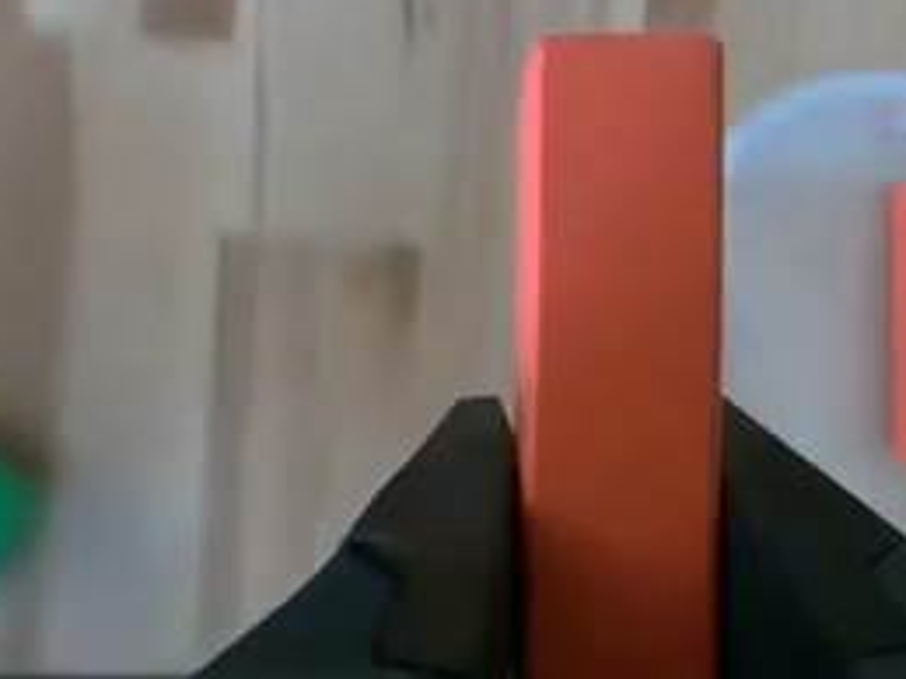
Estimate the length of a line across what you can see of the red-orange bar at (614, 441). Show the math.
Real span ~ 1.5 cm
Edges: (512, 441), (718, 443)
Apparent span = sqrt((718 - 512)**2 + (443 - 441)**2) = 206 px
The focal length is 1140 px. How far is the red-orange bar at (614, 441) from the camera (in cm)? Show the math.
Depth = focal length * real span / apparent span = 1140 * 1.5 / 206 = 8.3 cm
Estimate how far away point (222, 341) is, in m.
0.244
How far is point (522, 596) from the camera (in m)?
0.081
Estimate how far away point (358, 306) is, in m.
0.245
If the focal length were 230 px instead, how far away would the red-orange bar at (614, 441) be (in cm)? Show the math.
Depth = focal length * real span / apparent span = 230 * 1.5 / 206 = 1.7 cm
